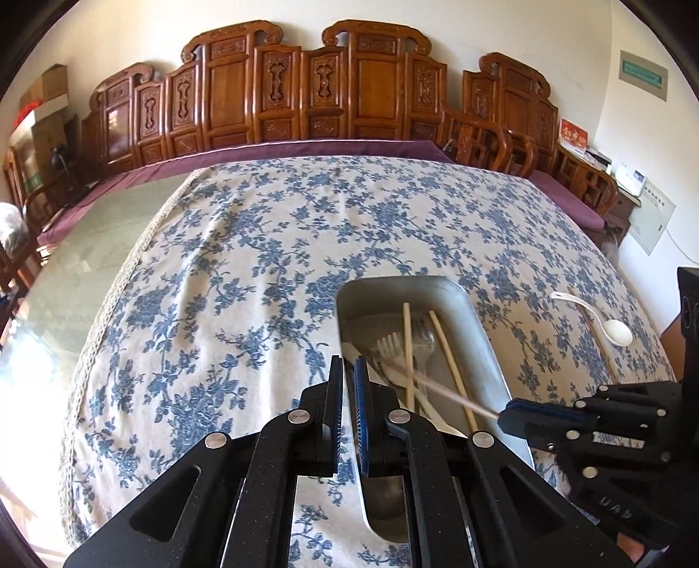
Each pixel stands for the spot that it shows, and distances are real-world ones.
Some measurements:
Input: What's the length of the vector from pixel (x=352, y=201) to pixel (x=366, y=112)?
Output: 920 millimeters
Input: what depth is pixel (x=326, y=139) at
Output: 1083 millimeters
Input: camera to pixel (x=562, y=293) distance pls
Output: 315 millimeters
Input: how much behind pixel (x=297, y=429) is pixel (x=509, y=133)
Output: 578 millimeters
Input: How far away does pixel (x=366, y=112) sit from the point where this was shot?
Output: 1034 millimeters
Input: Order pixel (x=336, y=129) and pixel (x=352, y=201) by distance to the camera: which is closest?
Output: pixel (x=352, y=201)
